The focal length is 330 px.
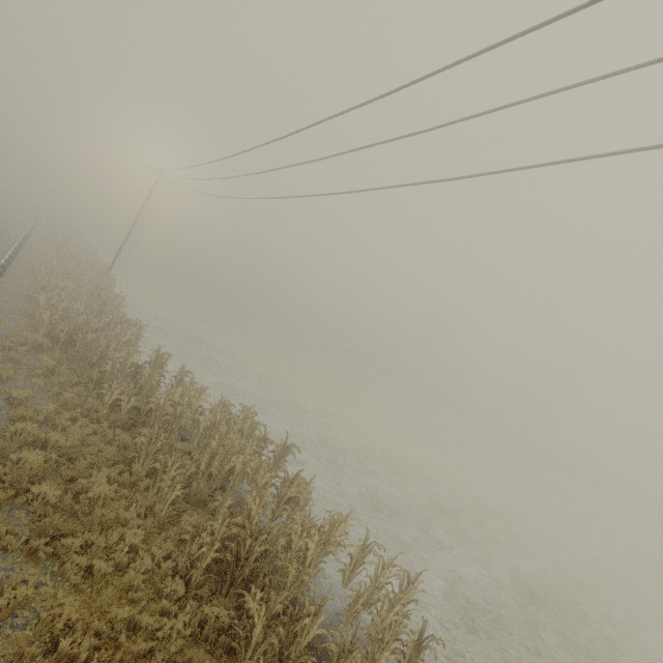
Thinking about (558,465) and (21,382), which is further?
(558,465)

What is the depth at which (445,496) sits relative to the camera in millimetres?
20156

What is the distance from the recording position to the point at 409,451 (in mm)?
26344

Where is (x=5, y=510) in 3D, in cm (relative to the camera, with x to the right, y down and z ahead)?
(-704, 386, 716)

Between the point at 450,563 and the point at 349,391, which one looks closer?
the point at 450,563

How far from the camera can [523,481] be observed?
3469 cm

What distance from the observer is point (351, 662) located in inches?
243

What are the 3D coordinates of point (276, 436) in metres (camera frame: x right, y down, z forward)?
(-2.94, 5.58, 17.59)

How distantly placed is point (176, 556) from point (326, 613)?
13.5 feet

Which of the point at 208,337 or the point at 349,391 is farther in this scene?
the point at 349,391

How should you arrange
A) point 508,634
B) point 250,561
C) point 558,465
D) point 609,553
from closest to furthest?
point 250,561, point 508,634, point 609,553, point 558,465

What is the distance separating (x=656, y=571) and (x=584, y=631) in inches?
765

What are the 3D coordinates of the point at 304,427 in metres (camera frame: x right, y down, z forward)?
(-1.72, 6.00, 20.77)

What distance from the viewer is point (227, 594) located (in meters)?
7.18

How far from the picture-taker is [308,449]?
17.9 metres

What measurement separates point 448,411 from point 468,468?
100ft

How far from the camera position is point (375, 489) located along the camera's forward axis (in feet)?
55.2

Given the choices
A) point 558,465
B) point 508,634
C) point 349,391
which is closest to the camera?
point 508,634

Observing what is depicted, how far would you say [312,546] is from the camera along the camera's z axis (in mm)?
8633

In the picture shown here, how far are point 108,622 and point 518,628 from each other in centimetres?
1283

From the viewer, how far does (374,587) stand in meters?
9.10
